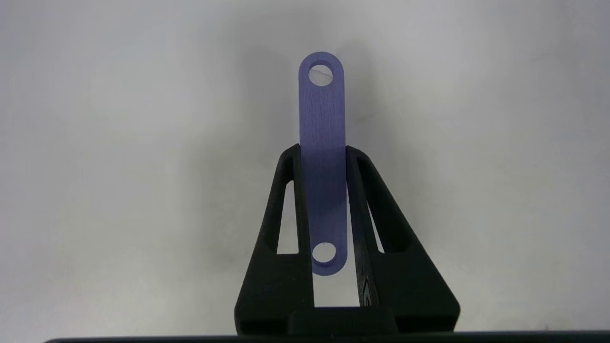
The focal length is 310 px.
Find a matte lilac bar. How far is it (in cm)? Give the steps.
Position in the image: (320, 99)
Edge pixels: (320, 52), (325, 275)
Size in pixels = √((325 − 320)² + (275 − 52)²) = 223 px
Actual size ≈ 8.9 cm
Distance from the camera = focal length × actual size / size in pixels = 310 × 8.9 / 223 = 12.4 cm
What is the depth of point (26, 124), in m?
0.153
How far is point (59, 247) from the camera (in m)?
0.152
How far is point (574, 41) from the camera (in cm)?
14.6
